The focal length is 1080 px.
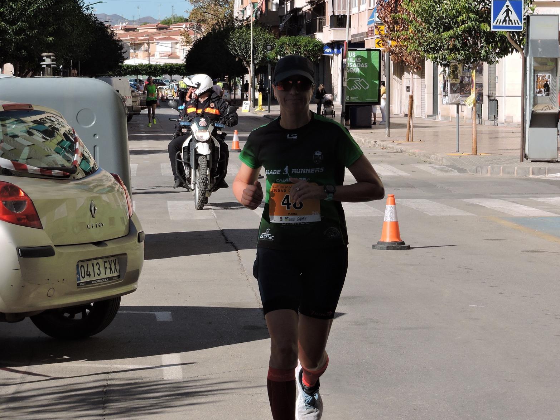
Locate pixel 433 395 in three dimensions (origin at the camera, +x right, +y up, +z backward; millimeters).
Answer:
(811, -980, -5724)

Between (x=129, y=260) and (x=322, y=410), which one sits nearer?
(x=322, y=410)

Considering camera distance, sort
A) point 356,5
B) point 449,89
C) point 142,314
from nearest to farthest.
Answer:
1. point 142,314
2. point 449,89
3. point 356,5

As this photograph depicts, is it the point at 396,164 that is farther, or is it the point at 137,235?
the point at 396,164

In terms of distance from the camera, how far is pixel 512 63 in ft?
136

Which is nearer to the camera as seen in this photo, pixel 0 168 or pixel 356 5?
pixel 0 168

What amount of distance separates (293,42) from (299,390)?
250ft

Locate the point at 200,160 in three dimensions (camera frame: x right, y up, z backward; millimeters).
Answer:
(-1092, 672, -14883)

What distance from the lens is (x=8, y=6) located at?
41.7 meters

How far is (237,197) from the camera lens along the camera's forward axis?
15.9 feet

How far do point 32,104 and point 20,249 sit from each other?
127 centimetres

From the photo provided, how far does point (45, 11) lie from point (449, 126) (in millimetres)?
16510

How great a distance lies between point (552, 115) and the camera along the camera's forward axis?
22393mm

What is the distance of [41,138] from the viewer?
6.77 meters

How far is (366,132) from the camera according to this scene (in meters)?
36.8

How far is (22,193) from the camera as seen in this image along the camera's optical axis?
629cm

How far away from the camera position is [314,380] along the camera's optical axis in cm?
478

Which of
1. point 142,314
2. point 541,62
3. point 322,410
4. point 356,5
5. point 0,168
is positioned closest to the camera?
point 322,410

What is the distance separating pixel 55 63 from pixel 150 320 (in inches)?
1363

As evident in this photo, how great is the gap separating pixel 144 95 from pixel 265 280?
69.3 meters

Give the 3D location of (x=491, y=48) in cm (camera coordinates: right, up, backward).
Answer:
(540, 413, -2761)

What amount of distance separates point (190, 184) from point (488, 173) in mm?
7825

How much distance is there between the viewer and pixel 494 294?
29.0ft
